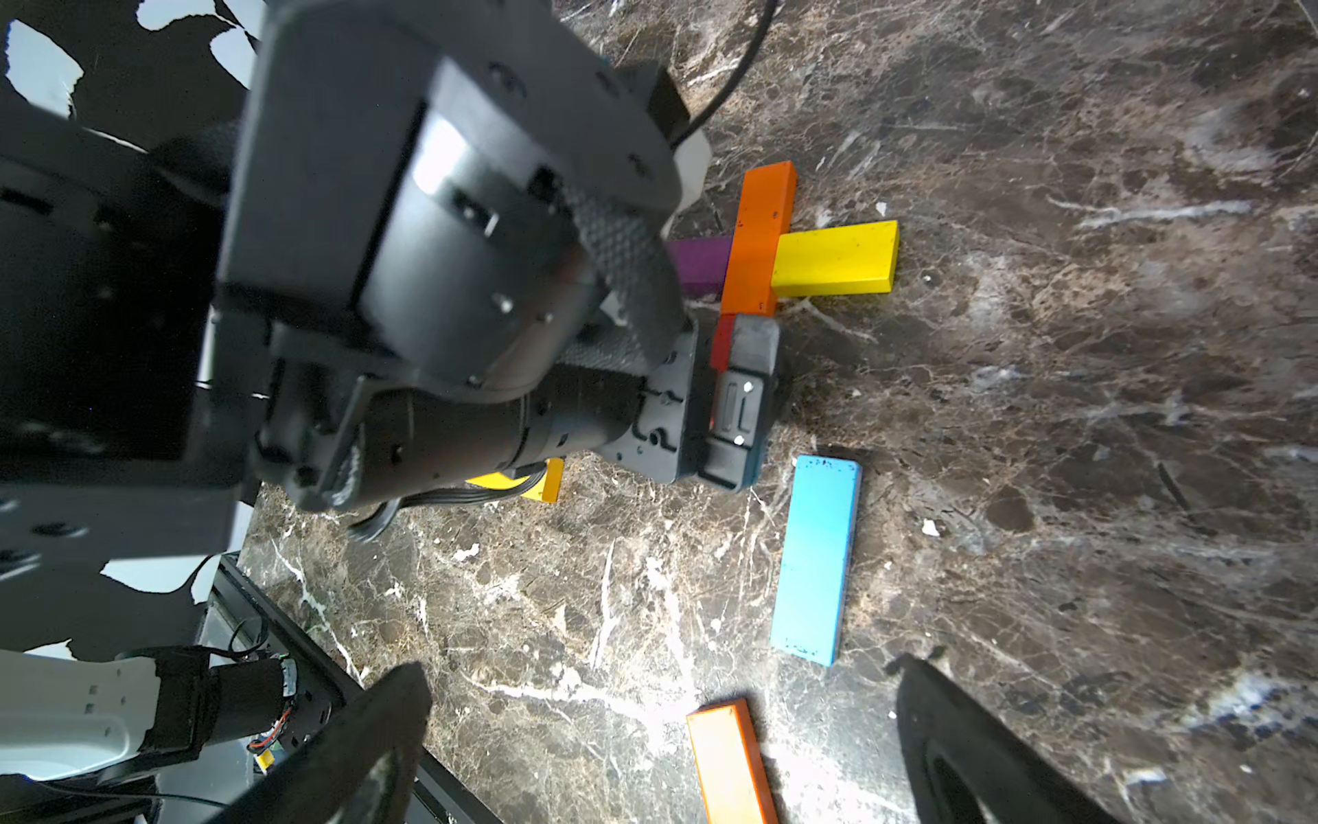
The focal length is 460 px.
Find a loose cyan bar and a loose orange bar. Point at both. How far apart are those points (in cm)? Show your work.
Loose cyan bar: at (817, 555), depth ≈ 21.6 cm
Loose orange bar: at (727, 763), depth ≈ 21.8 cm
Gap across the image ≈ 10.1 cm
Depth gap = 21.8 - 21.6 = 0.2 cm
Straight-line distance = √(gap across the image² + depth gap²) = √(10.1² + 0.2²) = 10.1 cm
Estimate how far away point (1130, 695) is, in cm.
16.3
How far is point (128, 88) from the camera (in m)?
0.55
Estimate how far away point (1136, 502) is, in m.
0.17
